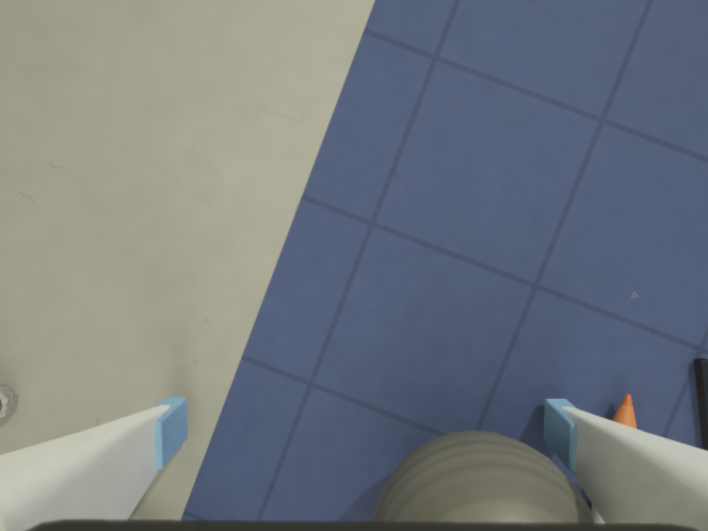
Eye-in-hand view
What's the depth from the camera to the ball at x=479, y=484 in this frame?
approximately 10.9 centimeters
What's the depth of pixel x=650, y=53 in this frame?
approximately 14.6 centimeters
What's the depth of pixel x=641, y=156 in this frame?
approximately 14.7 centimeters
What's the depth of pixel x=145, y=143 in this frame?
approximately 15.3 centimeters
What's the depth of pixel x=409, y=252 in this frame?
approximately 15.1 centimeters
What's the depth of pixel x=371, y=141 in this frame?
approximately 15.0 centimeters
